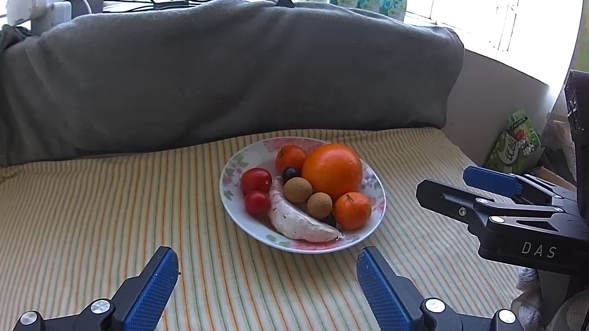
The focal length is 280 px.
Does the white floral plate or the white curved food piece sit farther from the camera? From the camera's viewpoint, the farther of the white floral plate and the white curved food piece is the white floral plate.
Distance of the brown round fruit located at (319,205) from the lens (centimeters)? The image puts the brown round fruit located at (319,205) at a depth of 25.0 centimeters.
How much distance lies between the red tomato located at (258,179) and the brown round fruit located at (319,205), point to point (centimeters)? The distance from the red tomato located at (258,179) to the brown round fruit located at (319,205) is 6.8 centimeters.
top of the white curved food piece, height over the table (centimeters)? Measured up from the table, the highest point of the white curved food piece is at 3.9 centimeters.
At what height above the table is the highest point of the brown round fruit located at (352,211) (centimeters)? Measured up from the table, the highest point of the brown round fruit located at (352,211) is at 4.7 centimeters.
